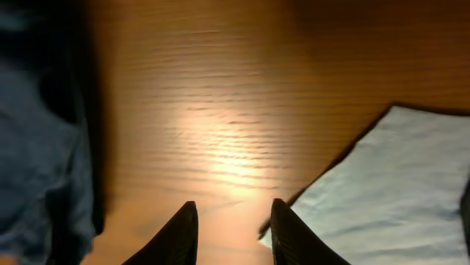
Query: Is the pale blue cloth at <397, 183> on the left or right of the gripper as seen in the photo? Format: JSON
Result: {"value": "right"}
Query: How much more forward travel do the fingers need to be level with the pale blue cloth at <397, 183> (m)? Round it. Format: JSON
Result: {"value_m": 0.07}
